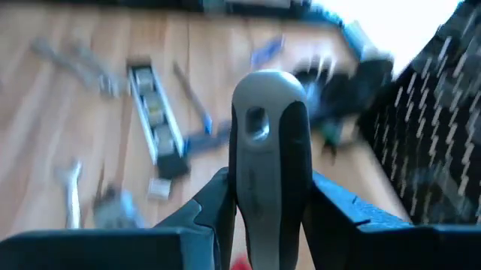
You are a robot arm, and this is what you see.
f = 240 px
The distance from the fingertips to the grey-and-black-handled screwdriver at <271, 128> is 37 mm.
